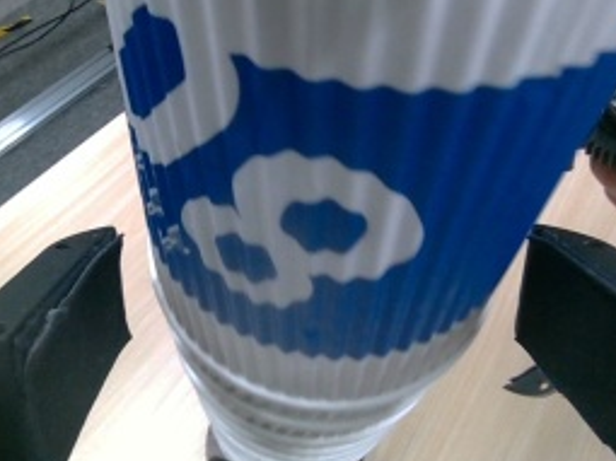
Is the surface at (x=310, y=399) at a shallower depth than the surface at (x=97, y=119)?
yes
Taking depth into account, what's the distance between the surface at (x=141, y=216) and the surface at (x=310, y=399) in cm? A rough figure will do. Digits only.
40
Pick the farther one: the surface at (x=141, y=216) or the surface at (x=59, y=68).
surface at (x=59, y=68)
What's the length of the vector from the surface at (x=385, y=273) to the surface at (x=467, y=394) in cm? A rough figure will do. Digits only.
38
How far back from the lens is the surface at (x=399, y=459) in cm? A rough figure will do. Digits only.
37
